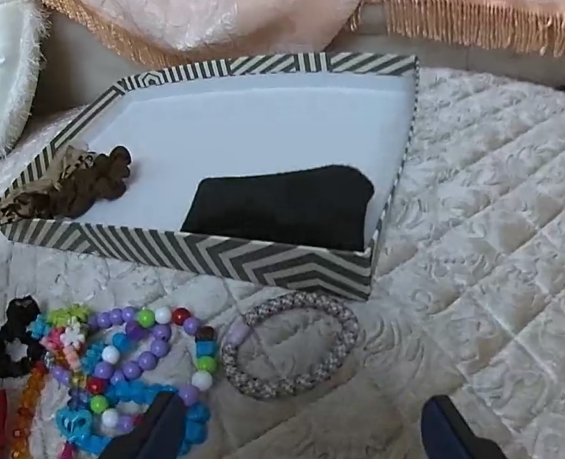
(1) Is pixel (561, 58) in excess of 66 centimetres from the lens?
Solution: Nope.
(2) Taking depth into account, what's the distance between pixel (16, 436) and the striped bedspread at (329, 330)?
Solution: I'd need a view that shows the striped bedspread, and this one doesn't.
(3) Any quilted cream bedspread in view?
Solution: Yep.
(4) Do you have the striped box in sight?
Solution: Yep.
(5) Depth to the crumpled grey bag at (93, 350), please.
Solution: No crumpled grey bag in view, so I can't say.
